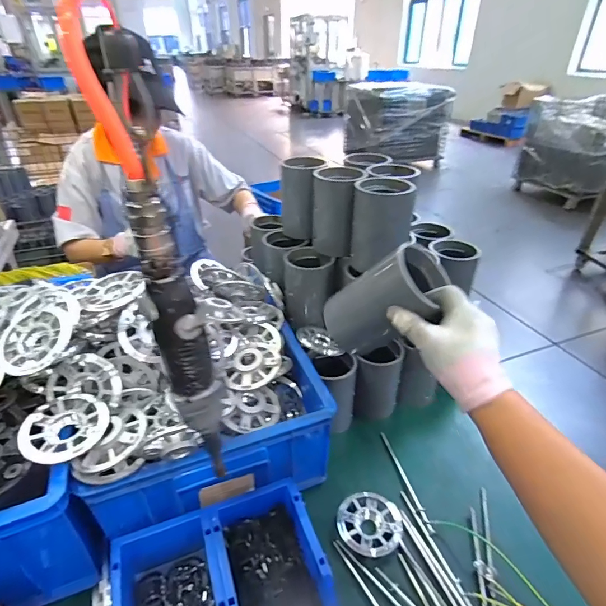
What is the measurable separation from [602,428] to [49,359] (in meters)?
2.331

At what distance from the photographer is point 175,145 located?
1134 mm

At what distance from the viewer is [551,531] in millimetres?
314

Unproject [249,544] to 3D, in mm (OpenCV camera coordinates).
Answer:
(-63, 286, 467)

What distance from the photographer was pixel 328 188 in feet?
1.946

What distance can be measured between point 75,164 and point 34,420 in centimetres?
87.7

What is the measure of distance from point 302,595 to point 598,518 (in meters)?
0.311

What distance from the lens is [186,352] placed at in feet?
0.936

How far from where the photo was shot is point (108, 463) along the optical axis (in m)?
0.403

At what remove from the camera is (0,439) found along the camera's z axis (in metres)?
0.399

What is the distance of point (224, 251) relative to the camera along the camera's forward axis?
54.77 inches

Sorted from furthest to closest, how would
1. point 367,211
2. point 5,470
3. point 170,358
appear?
point 367,211, point 5,470, point 170,358

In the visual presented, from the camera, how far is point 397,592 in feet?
1.468

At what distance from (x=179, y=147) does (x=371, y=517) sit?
1061mm

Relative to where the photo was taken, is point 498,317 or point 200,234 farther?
point 498,317

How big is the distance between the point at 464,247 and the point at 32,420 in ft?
2.121

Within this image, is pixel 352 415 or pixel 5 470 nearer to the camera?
pixel 5 470

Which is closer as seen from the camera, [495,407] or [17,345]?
[495,407]

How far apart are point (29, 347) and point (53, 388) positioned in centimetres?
5.3

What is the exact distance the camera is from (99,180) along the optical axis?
42.53 inches

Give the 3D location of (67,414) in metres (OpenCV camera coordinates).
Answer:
(-0.253, 0.120, 0.423)

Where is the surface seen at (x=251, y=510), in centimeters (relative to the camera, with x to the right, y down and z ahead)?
(-6.4, 25.9, 49.2)

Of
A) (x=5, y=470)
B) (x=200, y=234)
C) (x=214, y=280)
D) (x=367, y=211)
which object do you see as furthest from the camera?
(x=200, y=234)
